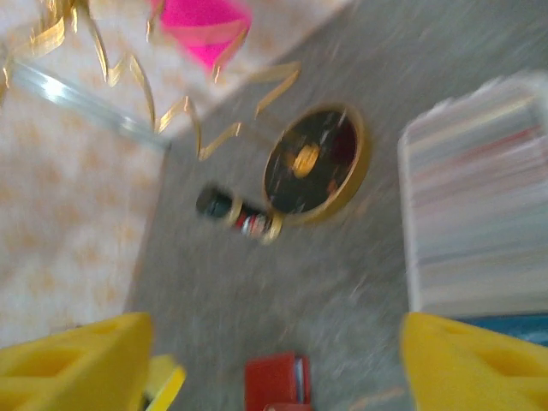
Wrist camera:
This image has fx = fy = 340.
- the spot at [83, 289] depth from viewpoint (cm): 69.8
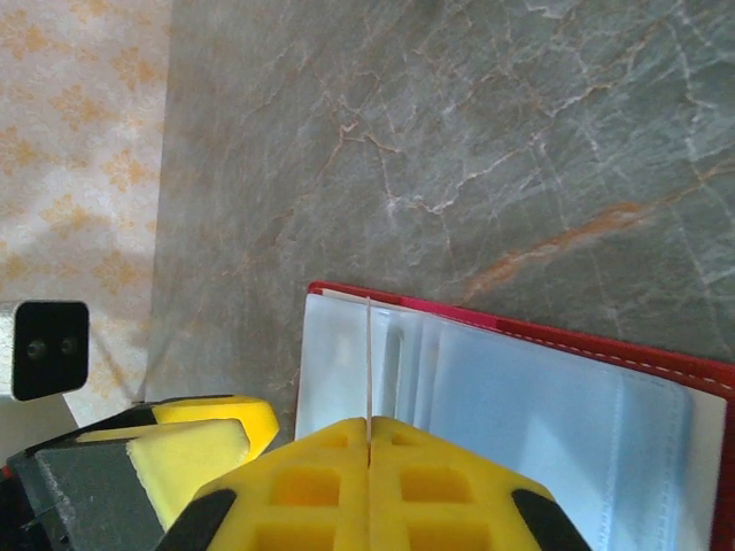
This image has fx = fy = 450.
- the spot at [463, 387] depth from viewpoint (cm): 12.1
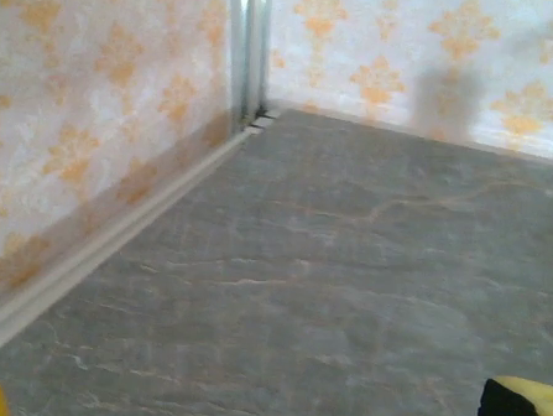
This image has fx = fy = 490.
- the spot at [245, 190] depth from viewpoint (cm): 41.1
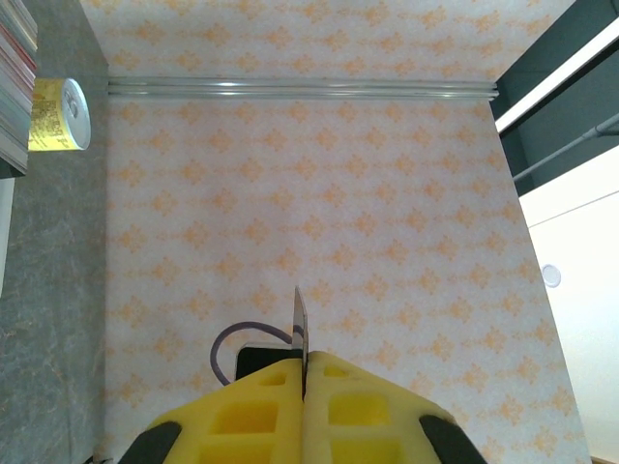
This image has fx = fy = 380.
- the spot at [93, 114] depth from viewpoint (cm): 66.0
